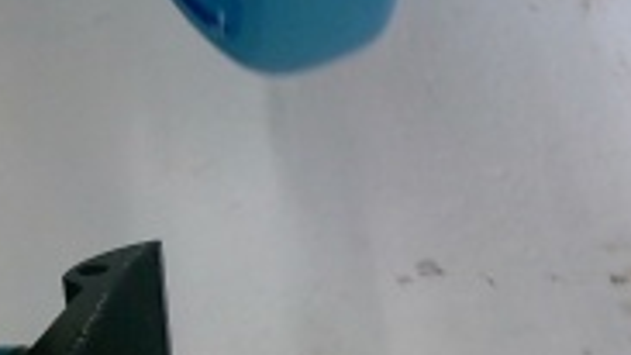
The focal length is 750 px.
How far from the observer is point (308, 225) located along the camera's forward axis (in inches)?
10.39

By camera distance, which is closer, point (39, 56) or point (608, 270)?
point (608, 270)

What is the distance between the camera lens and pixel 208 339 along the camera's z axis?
0.245 m

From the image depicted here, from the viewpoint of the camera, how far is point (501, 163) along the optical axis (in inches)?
10.83

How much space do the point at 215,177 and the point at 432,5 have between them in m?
0.116

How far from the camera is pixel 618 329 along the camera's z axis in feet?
0.798

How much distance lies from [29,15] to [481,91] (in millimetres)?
183

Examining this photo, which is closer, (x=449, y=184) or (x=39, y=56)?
(x=449, y=184)

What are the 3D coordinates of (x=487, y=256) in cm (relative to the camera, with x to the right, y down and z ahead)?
(6.0, 2.8, 25.7)

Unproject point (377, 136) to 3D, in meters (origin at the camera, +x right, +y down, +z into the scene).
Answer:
(0.023, -0.015, 0.281)

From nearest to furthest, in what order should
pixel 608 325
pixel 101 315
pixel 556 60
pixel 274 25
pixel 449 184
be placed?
pixel 101 315
pixel 274 25
pixel 608 325
pixel 449 184
pixel 556 60

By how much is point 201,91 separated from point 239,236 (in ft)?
0.207

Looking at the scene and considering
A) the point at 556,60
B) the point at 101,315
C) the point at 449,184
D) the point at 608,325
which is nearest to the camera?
the point at 101,315

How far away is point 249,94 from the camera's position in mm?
291

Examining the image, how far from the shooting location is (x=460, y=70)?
295 millimetres

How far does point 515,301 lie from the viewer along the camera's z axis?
249 millimetres

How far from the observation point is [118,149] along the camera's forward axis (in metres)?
0.280

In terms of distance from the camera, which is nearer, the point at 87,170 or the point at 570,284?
the point at 570,284

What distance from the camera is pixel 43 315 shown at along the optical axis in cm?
25.0

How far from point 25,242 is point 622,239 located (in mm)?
209

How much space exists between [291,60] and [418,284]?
119mm

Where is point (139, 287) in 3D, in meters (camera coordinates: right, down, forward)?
(-0.023, 0.015, 0.098)
